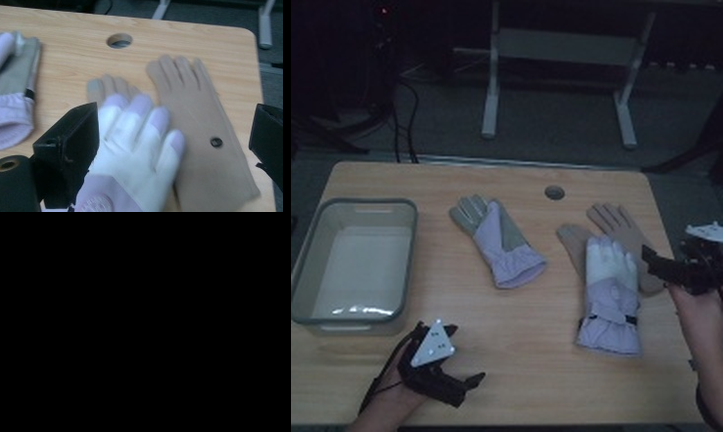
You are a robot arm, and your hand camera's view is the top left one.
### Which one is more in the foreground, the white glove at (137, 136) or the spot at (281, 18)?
the white glove at (137, 136)

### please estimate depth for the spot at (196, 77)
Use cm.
30.7 centimetres

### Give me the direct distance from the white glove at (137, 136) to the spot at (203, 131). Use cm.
8.7 centimetres

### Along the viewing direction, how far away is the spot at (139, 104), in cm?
25.4 centimetres

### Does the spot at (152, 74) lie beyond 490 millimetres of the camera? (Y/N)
N

